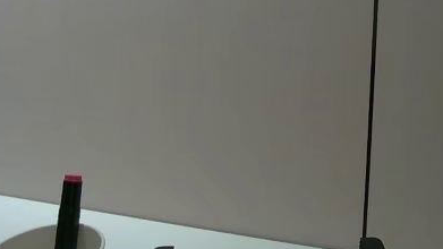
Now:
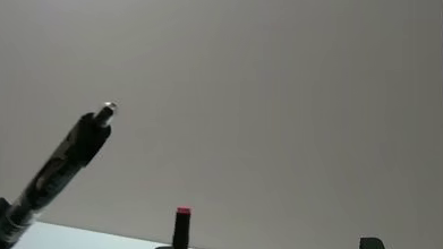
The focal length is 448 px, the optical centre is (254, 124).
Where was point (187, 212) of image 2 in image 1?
[78, 180]
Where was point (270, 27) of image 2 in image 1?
out of view
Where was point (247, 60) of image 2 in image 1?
[155, 1]
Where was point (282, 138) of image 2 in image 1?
[193, 92]
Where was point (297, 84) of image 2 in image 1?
[212, 32]
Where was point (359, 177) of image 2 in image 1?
[275, 137]
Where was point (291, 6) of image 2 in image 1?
out of view
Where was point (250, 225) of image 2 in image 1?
[155, 185]
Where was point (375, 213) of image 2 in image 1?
[289, 175]
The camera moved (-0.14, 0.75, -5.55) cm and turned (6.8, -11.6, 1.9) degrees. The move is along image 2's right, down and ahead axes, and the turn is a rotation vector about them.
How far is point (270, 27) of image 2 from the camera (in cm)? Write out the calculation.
Match in image 1: out of view, so can't triangulate
Estimated depth ~ 58.0 cm
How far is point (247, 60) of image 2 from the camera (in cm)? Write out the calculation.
Match in image 1: (155, 1)
Lens distortion: small
Without the rotation = (155, 1) rotated by (-6.8, 11.6, -1.9) degrees = (246, 61)
Shift in x = 246 - 247 = -1 px, too small to triangulate
Estimated depth ~ 60.8 cm
